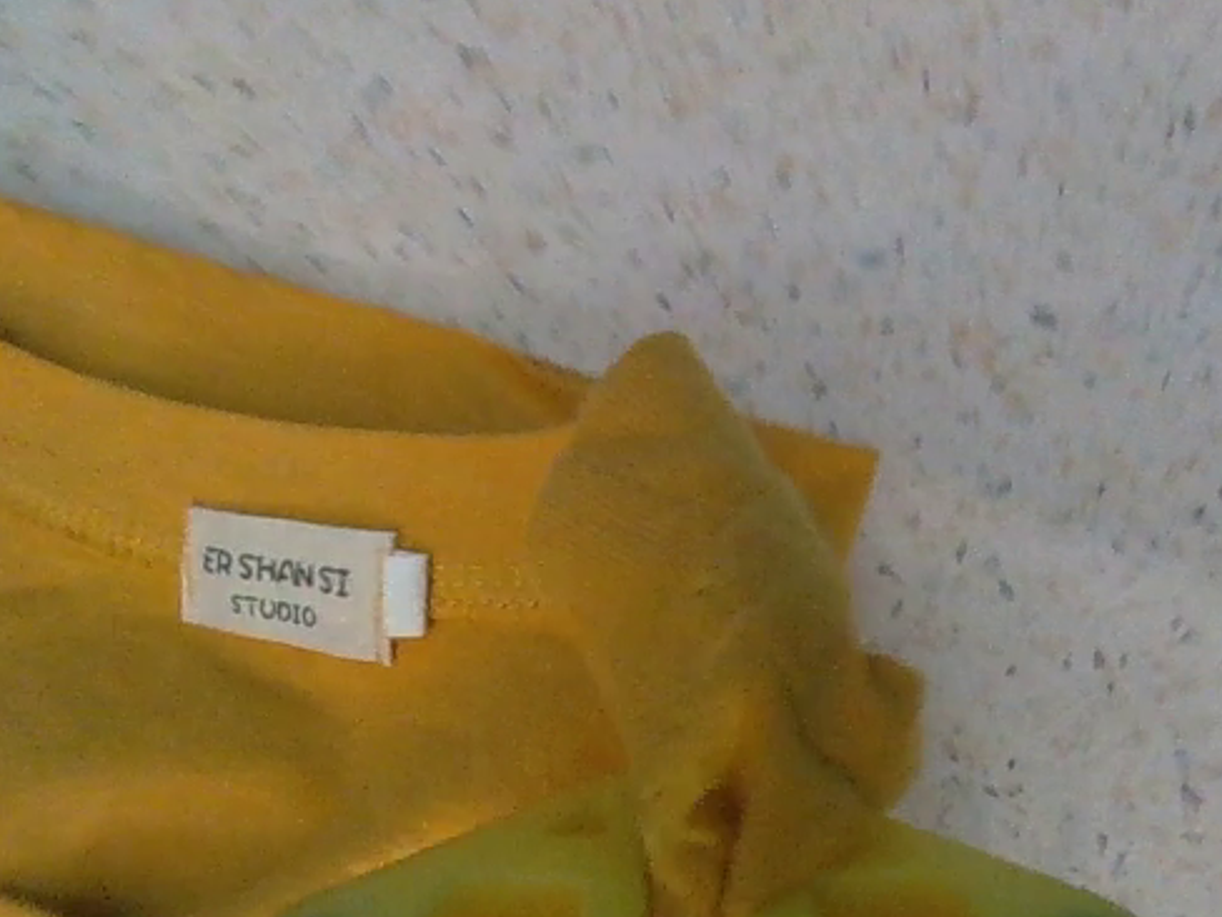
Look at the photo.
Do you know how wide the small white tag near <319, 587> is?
1.8 centimetres
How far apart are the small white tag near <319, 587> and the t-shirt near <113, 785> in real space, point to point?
4.2 centimetres
